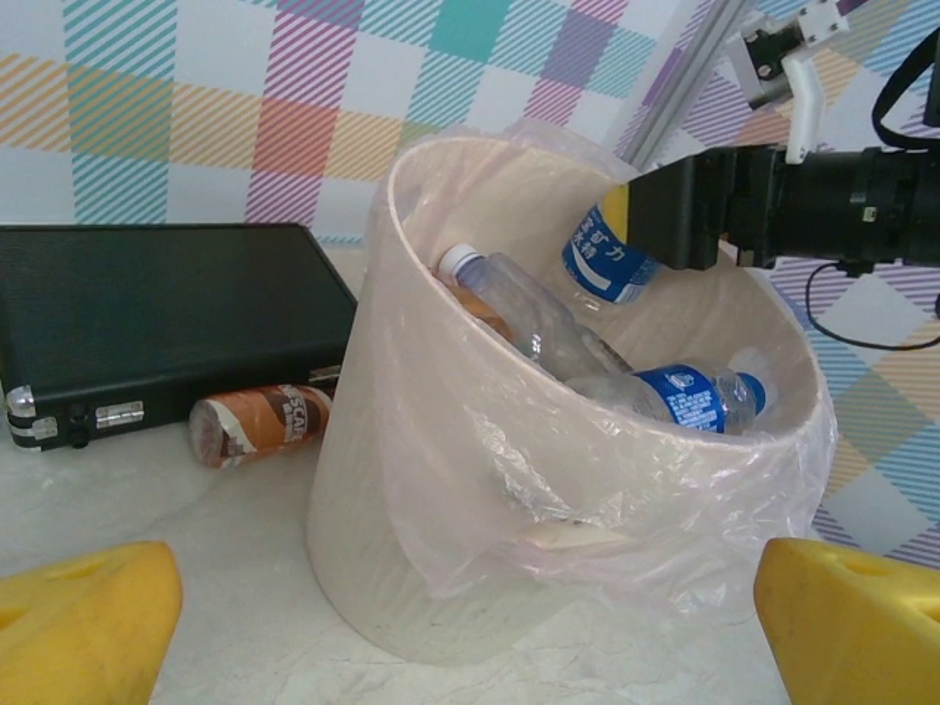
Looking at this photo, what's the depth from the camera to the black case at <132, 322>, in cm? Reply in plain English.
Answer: In this image, the depth of the black case at <132, 322> is roughly 46 cm.
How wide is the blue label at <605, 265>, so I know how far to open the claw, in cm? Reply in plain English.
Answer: In reality, the blue label at <605, 265> is 6 cm wide.
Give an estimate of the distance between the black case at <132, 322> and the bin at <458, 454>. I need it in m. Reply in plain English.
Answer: A straight line from the black case at <132, 322> to the bin at <458, 454> would be 0.34 m long.
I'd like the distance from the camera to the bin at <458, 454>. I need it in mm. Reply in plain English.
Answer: From the lens, the bin at <458, 454> is about 249 mm away.
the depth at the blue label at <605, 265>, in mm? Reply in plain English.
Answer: In this image, the depth of the blue label at <605, 265> is roughly 394 mm.
